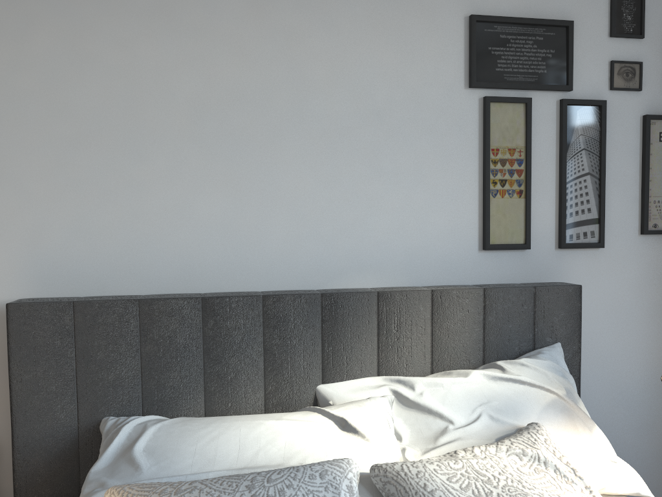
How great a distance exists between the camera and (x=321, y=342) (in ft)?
5.47

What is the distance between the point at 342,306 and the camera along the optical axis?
1666 millimetres

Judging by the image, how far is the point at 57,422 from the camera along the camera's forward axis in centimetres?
154

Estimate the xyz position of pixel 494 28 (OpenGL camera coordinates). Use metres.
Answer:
(0.54, 0.75, -1.87)

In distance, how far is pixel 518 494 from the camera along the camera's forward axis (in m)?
1.17

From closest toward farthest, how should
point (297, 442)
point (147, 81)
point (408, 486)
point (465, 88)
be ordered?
point (408, 486), point (297, 442), point (147, 81), point (465, 88)

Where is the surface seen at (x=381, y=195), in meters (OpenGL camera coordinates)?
(0.16, 0.20, -1.84)

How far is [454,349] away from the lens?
1736 millimetres

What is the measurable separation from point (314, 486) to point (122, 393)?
0.70 m

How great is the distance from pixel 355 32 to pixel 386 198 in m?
0.53

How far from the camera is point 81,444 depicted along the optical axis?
1555 millimetres

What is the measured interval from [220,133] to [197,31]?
0.31 metres

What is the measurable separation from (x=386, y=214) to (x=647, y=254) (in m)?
0.97

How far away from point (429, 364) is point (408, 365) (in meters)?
0.07

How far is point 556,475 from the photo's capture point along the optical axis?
1274 millimetres

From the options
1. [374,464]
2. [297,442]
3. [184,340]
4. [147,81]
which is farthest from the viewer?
[147,81]

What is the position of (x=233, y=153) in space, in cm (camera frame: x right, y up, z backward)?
(-30, 32, -175)

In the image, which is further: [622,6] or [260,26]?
[622,6]

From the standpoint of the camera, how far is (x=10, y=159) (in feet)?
5.37

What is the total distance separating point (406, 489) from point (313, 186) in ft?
3.16

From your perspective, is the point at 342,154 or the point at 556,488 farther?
the point at 342,154

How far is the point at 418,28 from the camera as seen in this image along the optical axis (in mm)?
1836

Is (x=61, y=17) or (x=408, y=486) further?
(x=61, y=17)
